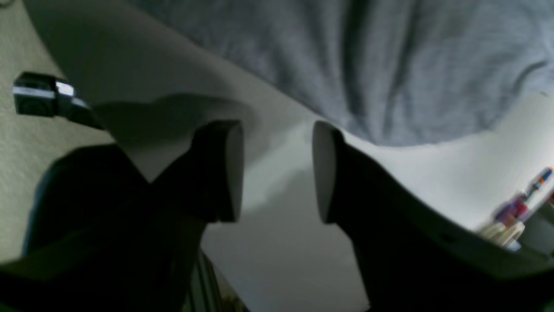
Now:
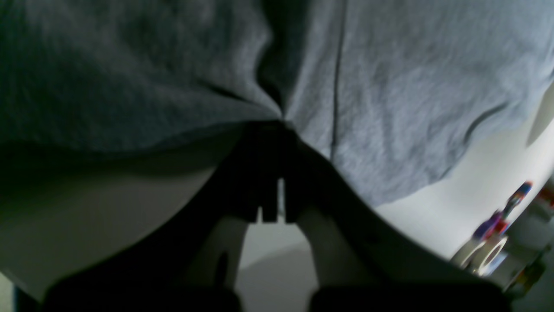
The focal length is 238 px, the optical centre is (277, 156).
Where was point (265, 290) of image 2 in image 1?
[289, 213]
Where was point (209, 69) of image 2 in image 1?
out of view
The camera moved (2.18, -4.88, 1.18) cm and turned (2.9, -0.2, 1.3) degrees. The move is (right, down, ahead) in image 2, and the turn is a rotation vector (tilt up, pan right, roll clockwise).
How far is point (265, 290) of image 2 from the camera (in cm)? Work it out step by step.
Match in image 1: (289, 213)
Lens distortion: small
With the camera's turn undone = (289, 213) rotated by (-2.9, 0.2, -1.3) degrees = (291, 226)
Disparity in y = 226 - 290 = -64 px
Pixels from centre = 226 - 156 = 70 px
Depth = (focal length * move down - pixels from centre * move ahead) / disparity = (238 * (-4.88) - 70 * 1.18) / (-64) = (-1161.44 - 82.6) / (-64) = -1244.04 / (-64) = 19.4 cm
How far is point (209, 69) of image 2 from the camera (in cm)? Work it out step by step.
Match in image 1: out of view, so can't triangulate
Depth by eye ~ 8.0 cm
